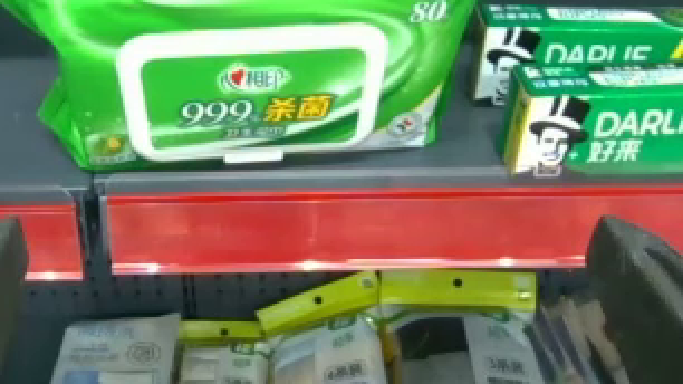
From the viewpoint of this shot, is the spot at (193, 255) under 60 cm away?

Yes

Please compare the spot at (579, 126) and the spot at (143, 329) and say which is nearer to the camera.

The spot at (579, 126)

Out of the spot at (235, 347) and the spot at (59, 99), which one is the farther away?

The spot at (235, 347)

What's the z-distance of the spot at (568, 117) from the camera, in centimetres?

34.8 cm

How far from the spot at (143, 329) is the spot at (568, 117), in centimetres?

53.2 cm

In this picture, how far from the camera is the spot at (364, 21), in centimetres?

30.7 cm

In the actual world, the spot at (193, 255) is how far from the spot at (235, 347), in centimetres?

42.9 cm

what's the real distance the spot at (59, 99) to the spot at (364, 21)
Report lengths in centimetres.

15.7 cm

